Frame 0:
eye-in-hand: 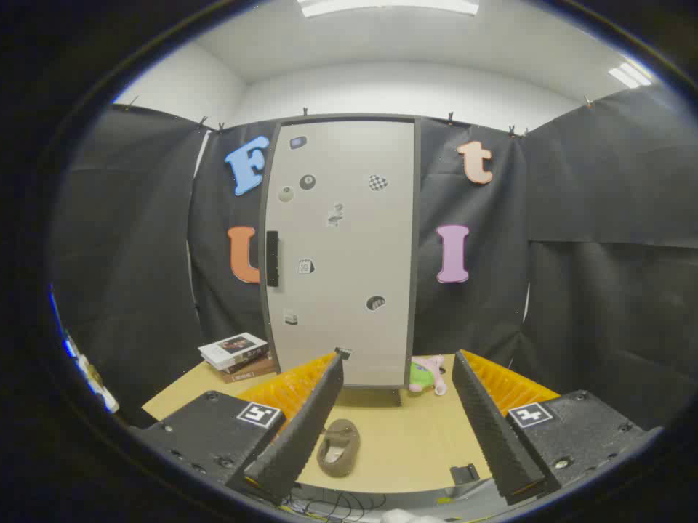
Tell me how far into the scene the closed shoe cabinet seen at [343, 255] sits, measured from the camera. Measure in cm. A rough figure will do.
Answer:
56
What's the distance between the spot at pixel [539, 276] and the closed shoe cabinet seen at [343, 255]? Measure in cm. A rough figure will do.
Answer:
100
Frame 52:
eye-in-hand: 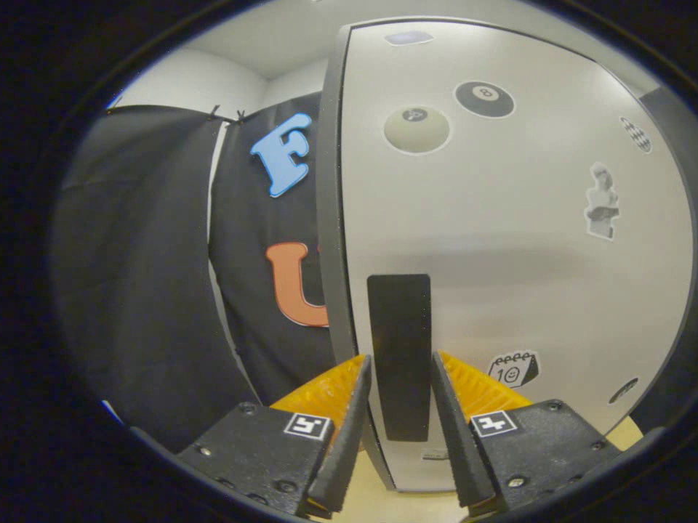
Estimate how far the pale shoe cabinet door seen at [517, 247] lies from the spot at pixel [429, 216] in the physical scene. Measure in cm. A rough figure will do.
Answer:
7
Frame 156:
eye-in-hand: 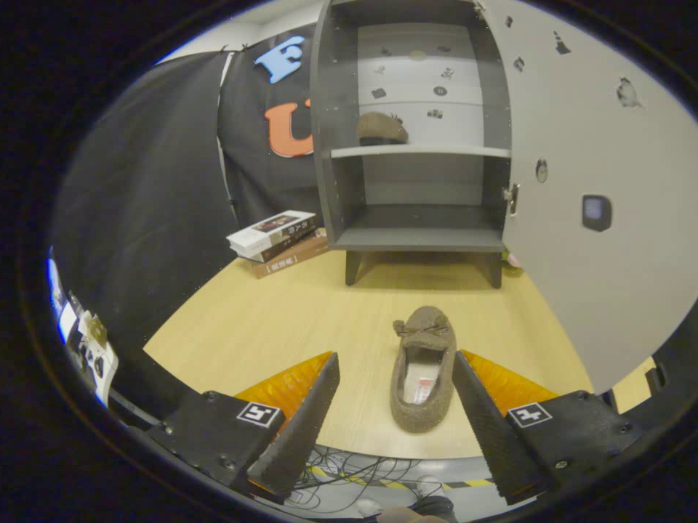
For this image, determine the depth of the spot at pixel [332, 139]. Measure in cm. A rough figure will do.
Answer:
43
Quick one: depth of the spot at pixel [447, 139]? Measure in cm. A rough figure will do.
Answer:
53
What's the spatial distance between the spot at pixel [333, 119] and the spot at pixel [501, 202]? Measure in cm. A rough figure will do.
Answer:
43
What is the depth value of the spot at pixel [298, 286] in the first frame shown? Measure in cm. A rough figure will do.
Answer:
59
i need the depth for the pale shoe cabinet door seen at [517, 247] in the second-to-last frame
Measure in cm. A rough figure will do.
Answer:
13
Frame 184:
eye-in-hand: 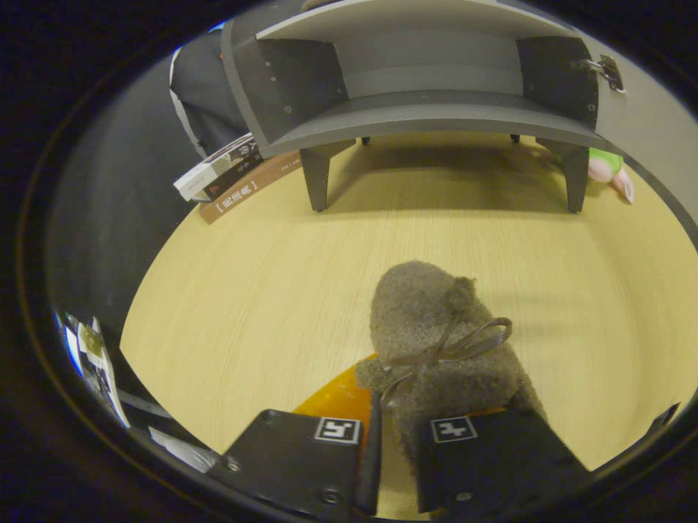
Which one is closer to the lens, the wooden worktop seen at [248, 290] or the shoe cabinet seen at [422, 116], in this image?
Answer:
shoe cabinet
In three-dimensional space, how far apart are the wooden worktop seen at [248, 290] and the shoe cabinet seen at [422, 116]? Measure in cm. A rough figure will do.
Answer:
29
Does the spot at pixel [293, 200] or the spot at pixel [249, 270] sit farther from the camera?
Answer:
spot at pixel [293, 200]
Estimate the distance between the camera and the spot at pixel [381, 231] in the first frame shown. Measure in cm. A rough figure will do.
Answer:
54
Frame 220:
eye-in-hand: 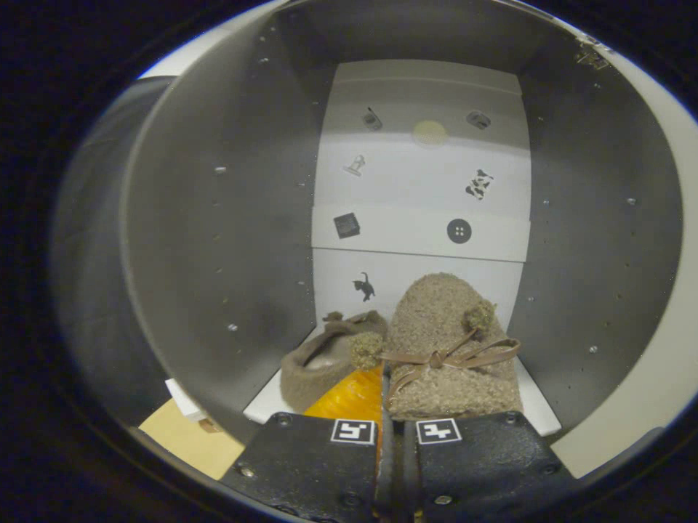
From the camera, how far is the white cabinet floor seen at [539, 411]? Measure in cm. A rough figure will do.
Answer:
14
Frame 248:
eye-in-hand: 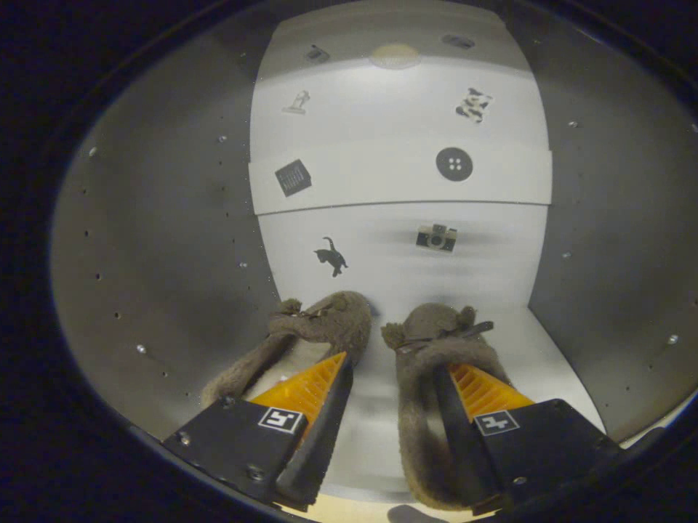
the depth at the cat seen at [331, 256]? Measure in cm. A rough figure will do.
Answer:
27
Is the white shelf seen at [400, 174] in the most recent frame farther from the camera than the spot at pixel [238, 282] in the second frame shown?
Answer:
Nope
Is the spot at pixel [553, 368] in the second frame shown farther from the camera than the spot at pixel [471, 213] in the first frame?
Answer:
Nope
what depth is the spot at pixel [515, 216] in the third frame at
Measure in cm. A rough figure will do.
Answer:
31
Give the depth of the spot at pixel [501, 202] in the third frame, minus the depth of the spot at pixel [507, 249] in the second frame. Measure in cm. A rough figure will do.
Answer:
29
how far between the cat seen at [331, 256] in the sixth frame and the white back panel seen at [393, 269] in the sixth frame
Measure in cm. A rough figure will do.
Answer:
7
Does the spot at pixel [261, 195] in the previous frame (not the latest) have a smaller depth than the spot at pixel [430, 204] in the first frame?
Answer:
Yep
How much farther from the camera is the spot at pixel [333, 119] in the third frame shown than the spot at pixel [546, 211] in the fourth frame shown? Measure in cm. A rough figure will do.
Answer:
20
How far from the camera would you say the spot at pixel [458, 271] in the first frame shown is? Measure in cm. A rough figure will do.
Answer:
104
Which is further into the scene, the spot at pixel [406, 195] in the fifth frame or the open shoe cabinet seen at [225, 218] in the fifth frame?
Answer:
spot at pixel [406, 195] in the fifth frame
